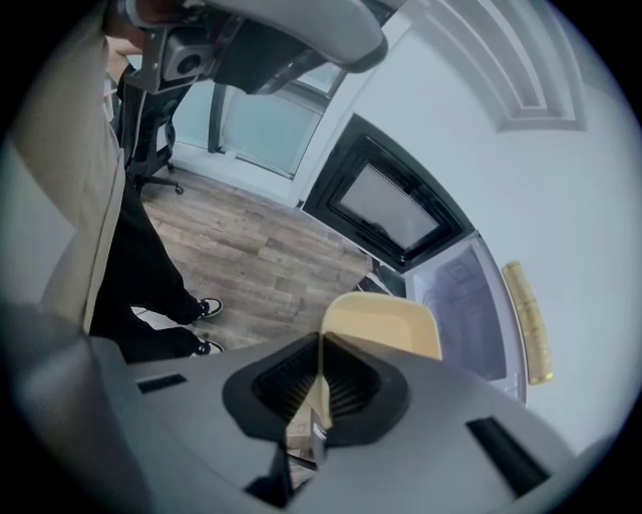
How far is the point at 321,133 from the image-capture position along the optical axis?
828 millimetres

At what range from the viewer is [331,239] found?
1.319 m

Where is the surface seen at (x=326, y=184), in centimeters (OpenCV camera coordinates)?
(1.0, -15.1, 29.9)

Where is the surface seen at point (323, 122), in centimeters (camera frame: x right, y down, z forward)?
(1.2, -84.3, 77.5)

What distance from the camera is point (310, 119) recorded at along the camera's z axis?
941 mm

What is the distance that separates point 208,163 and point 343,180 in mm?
1501

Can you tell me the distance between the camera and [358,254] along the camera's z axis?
1373 millimetres

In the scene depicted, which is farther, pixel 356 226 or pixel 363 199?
pixel 356 226

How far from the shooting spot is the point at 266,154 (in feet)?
3.924

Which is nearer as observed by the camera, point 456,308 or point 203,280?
point 456,308

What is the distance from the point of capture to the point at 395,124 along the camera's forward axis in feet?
0.592

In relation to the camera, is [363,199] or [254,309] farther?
[254,309]

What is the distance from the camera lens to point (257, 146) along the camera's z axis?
1.134 metres

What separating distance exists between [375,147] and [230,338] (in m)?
1.009

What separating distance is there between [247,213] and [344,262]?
885 millimetres

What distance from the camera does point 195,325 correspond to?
2.124 feet

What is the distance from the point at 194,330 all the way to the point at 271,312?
0.461 metres

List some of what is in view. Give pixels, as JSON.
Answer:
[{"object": "container", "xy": [383, 324]}]
